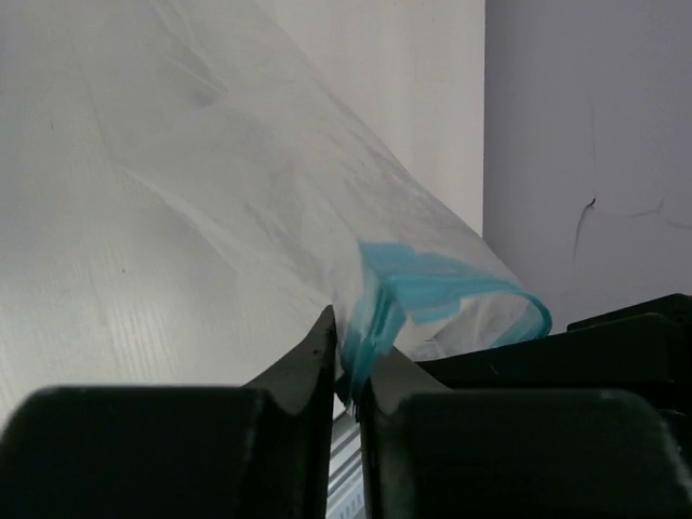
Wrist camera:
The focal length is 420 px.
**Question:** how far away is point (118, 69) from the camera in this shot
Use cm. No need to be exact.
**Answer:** The camera is 25 centimeters from point (118, 69).

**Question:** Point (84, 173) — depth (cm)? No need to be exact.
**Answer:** Roughly 25 centimeters.

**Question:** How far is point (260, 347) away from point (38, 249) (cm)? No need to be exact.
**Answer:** It's about 19 centimeters.

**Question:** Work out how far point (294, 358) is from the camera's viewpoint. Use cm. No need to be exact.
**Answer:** Estimated at 10 centimeters.

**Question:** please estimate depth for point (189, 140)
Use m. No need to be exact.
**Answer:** It's 0.30 meters away.

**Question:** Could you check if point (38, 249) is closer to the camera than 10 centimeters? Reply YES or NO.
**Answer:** NO.

